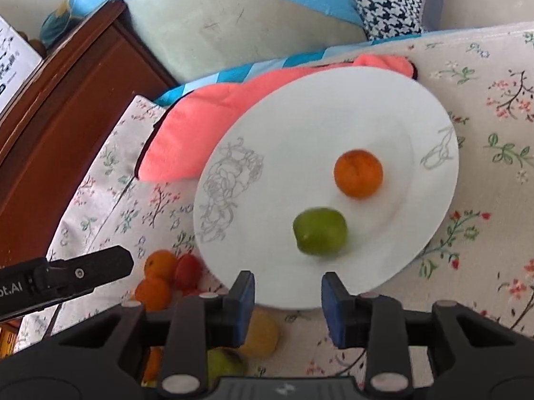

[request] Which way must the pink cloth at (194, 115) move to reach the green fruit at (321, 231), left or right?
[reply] Right
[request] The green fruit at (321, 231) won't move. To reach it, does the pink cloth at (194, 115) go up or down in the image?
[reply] Down
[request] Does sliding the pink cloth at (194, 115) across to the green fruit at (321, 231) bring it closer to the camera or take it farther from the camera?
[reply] Closer
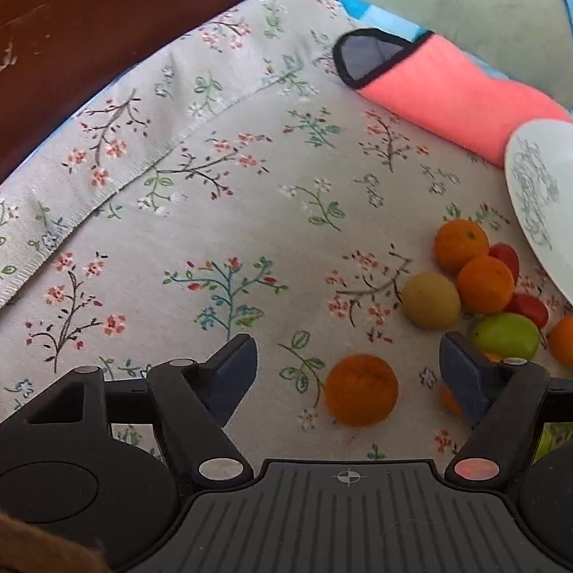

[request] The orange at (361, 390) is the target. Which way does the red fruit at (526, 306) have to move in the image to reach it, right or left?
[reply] Left
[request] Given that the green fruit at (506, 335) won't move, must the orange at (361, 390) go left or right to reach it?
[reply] Right
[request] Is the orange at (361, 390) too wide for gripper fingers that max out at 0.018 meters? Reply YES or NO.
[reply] YES
